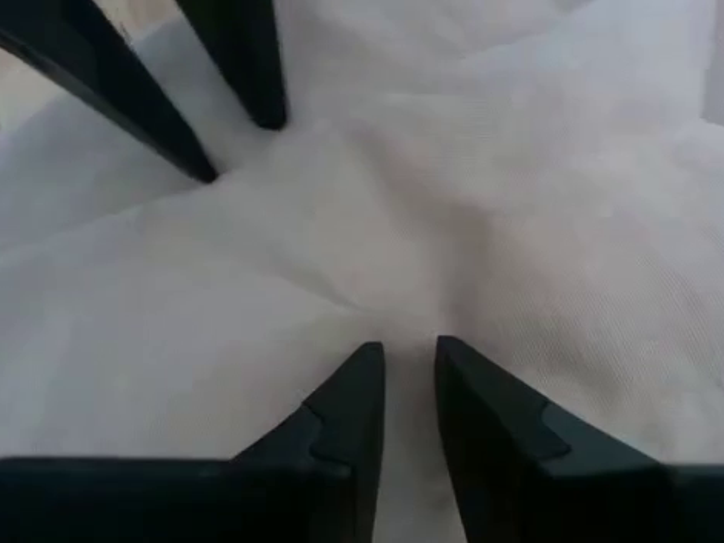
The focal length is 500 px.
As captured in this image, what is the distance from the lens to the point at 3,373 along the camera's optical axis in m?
0.123

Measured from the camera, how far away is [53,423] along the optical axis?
0.117 meters

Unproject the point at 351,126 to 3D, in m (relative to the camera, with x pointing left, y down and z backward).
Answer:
(0.003, -0.037, -0.129)

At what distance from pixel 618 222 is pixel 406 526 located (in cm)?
8.2

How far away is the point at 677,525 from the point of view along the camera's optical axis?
0.117ft

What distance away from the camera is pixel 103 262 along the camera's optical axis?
0.129 m

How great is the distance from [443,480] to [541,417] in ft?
0.146

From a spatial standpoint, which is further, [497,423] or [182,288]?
[182,288]

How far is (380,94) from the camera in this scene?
0.133 meters

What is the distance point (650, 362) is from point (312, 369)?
0.240 feet

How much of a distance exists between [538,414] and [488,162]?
0.069 m

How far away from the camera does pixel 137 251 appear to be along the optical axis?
12.9cm

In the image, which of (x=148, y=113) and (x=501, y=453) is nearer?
(x=501, y=453)

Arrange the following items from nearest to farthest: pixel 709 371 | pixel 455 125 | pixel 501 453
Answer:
pixel 501 453
pixel 709 371
pixel 455 125

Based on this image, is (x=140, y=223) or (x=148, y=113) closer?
(x=148, y=113)

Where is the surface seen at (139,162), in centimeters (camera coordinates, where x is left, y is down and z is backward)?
(6.2, -3.0, -13.8)

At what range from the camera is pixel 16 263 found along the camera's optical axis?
134 millimetres

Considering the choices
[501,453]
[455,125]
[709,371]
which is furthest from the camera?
[455,125]

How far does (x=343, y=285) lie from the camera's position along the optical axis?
0.391ft

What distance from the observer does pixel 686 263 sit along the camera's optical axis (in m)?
0.107

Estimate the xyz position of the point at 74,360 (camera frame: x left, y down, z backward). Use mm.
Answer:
(70, 22, -121)

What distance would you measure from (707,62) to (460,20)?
0.064 m

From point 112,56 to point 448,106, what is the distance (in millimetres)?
76
